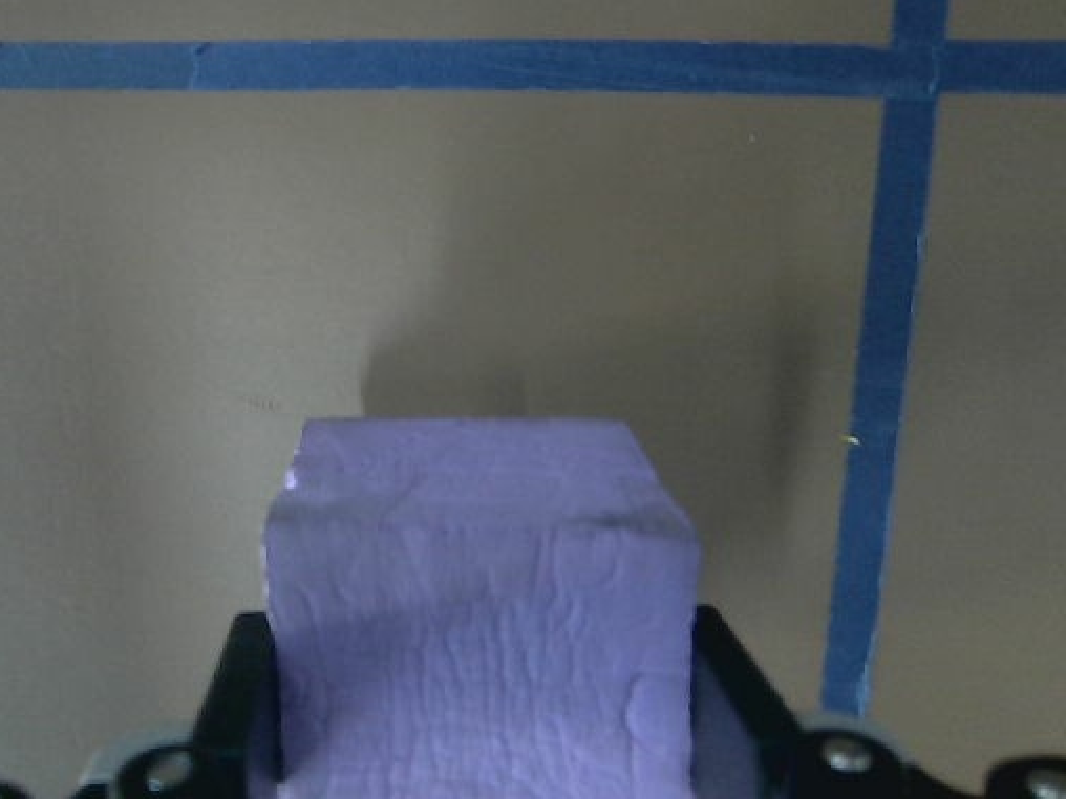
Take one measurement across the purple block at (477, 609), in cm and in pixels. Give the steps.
Actual span ≈ 5.9 cm
Edges: (269, 609), (693, 609)
Span in pixels = 693 − 269 = 424 px
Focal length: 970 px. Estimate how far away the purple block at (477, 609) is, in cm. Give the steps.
Distance from the camera = focal length × actual span / span in pixels = 970 × 5.9 / 424 = 13.5 cm
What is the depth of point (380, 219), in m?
0.204
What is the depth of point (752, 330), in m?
0.199
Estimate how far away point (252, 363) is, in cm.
21.3
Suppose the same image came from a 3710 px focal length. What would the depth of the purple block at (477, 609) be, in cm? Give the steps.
Distance from the camera = focal length × actual span / span in pixels = 3710 × 5.9 / 424 = 51.6 cm
